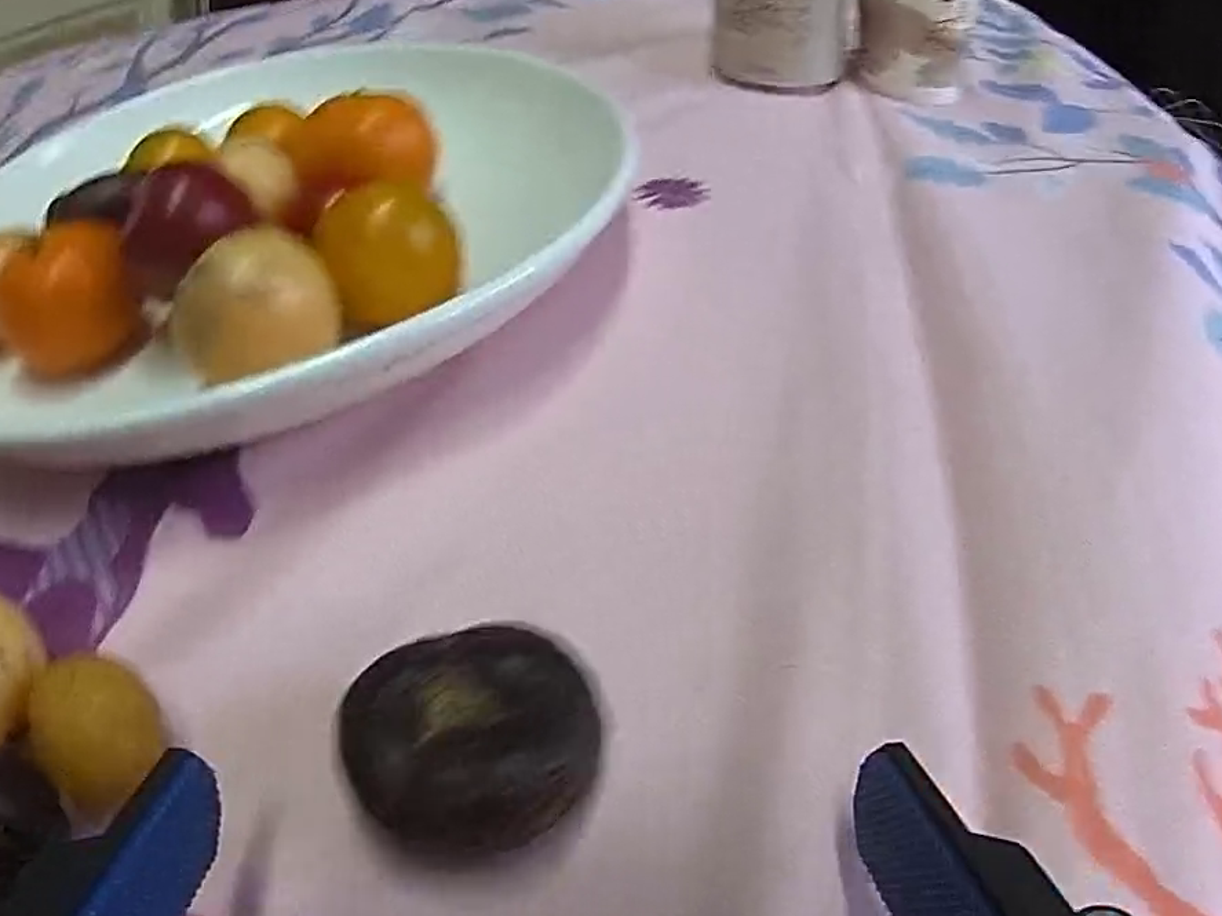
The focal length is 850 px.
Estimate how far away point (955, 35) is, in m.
0.32
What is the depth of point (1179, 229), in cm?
23.5
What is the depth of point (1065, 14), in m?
0.78
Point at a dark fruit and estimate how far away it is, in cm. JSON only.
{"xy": [469, 741], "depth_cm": 12.1}
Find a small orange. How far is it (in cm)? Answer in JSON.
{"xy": [70, 318], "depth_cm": 19.6}
